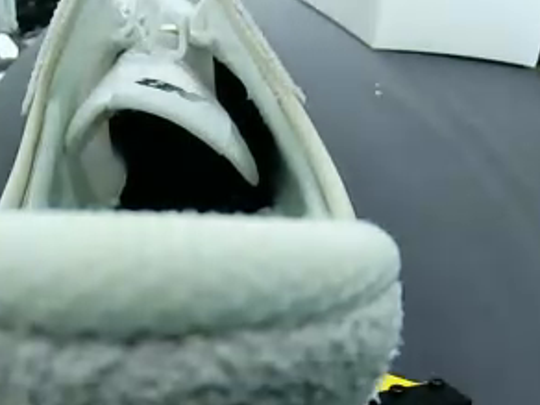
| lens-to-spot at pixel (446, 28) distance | 0.40 m |
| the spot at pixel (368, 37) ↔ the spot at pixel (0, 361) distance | 0.45 m |
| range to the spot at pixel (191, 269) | 0.04 m |
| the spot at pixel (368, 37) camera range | 0.41 m |
